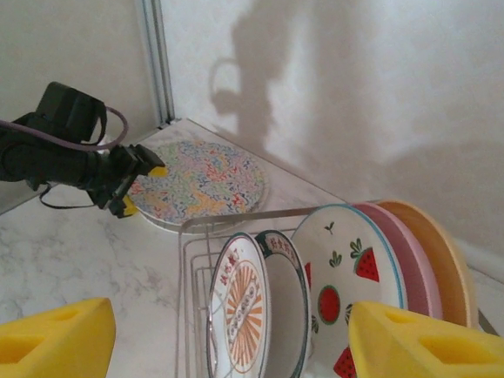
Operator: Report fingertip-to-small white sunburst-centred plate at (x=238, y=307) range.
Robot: Around 29.8 cm
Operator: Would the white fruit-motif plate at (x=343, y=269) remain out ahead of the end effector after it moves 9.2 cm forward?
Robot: Yes
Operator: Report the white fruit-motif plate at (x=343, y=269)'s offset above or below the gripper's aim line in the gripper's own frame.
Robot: 15.8 cm down
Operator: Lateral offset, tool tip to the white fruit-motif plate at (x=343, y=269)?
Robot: 11.6 cm right
